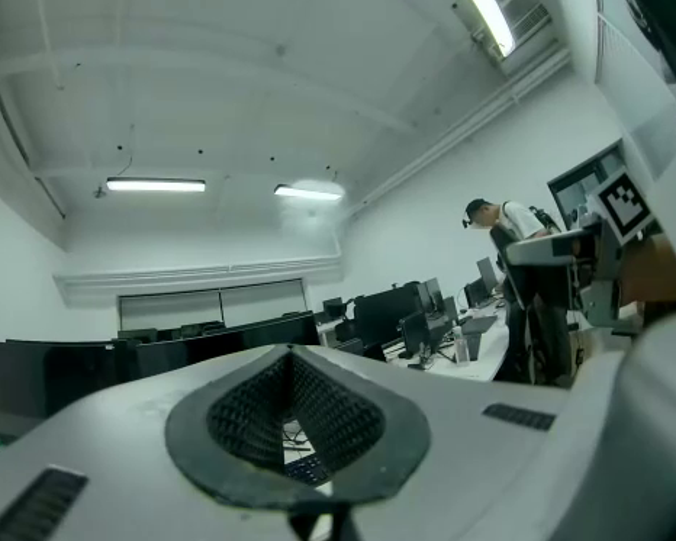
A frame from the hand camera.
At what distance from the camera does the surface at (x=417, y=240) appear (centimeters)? The camera is 379.0 cm from the surface at (x=417, y=240).
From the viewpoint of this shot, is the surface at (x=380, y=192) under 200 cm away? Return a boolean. false
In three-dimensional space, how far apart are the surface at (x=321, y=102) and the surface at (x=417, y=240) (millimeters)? Approximately 2675 mm.
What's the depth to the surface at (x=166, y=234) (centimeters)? Depth: 291.1 cm.
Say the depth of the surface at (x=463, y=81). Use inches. It's about 93.5 in away.
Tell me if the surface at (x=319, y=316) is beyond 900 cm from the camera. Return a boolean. false
